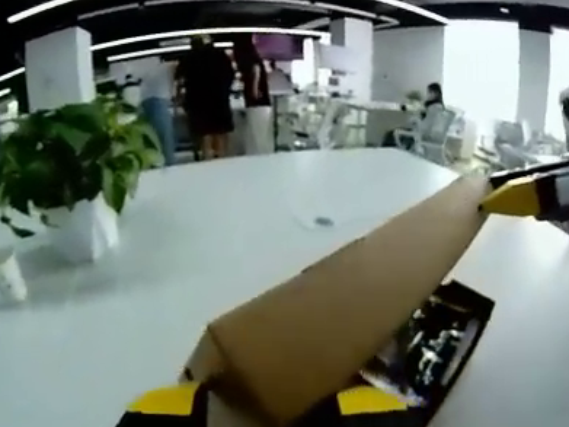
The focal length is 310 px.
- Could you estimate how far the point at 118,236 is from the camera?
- ~583 mm
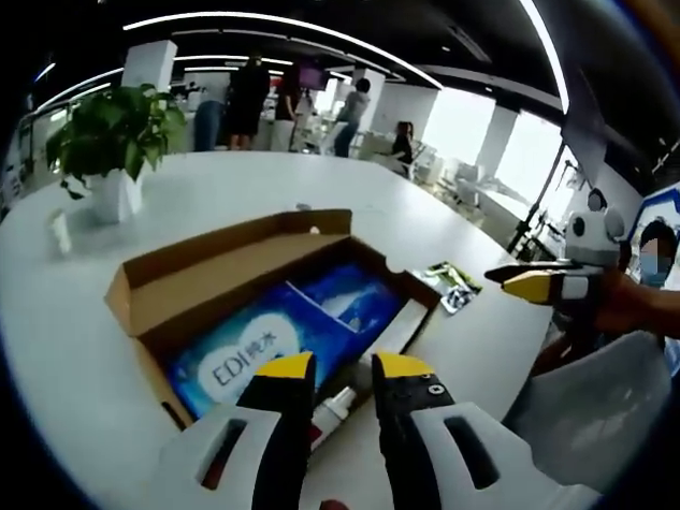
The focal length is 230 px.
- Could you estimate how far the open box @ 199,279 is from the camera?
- ~224 mm
